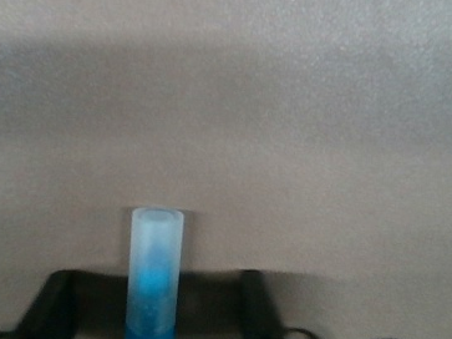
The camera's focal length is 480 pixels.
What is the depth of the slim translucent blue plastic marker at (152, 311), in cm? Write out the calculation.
Actual size ≈ 1.5 cm
Opposite edges: (126, 309), (175, 313)
Size in pixels = √((175 - 126)² + (313 - 309)²) = 49 px
Depth = focal length × actual size / size in pixels = 480 × 1.5 / 49 = 14.7 cm
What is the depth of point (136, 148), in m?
0.144
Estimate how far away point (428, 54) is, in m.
0.139
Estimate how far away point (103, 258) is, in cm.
14.9
